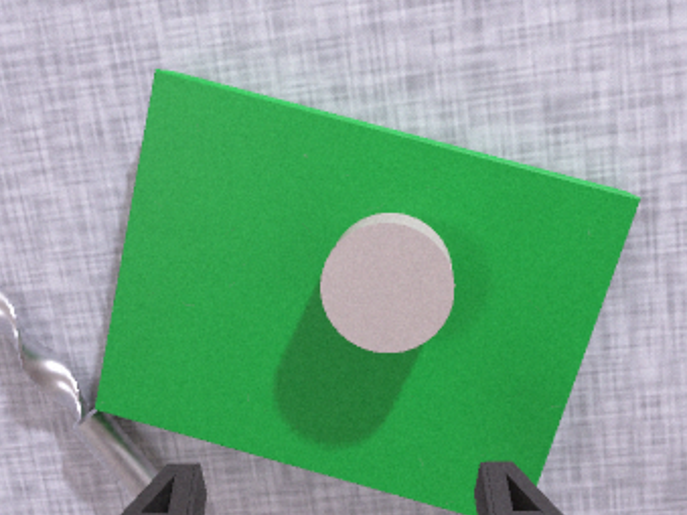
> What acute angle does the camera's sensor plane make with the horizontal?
13 degrees
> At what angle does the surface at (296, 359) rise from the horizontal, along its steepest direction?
0 degrees
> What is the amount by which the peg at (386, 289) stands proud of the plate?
2 centimeters
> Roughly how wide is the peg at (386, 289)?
4 centimeters
